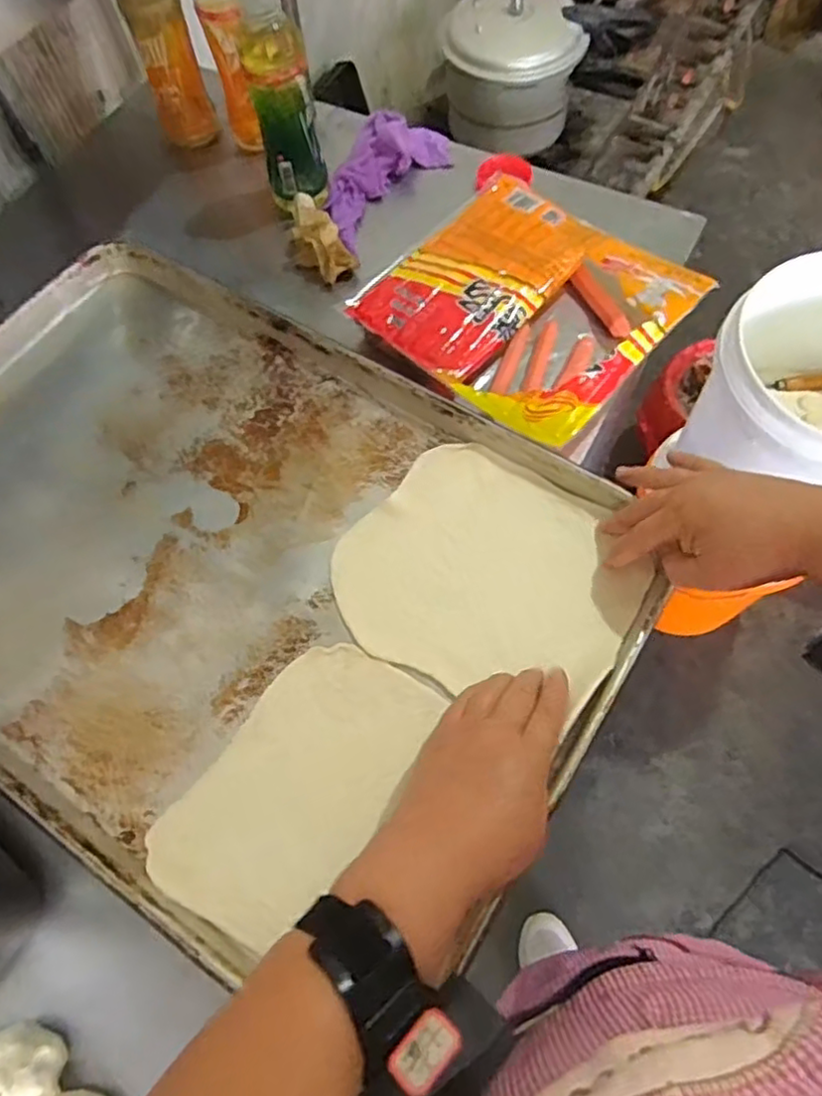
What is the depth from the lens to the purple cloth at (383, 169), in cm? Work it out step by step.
Opposite edges: (340, 234), (447, 138)
Physical size across the line of sight ≈ 17.4 cm
Apparent size = sqrt((447 - 340)^2 + (234 - 138)^2) = 144 px
Focal length ≈ 660 px
Depth = focal length * physical size / apparent size = 660 * 17.4 / 144 = 79.7 cm
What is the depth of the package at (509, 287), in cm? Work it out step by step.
Opposite edges: (347, 312), (715, 282)
Physical size across the line of sight ≈ 38.4 cm
Apparent size = sqrt((715 - 347)^2 + (312 - 282)^2) = 369 px
Depth = focal length * physical size / apparent size = 660 * 38.4 / 369 = 68.7 cm
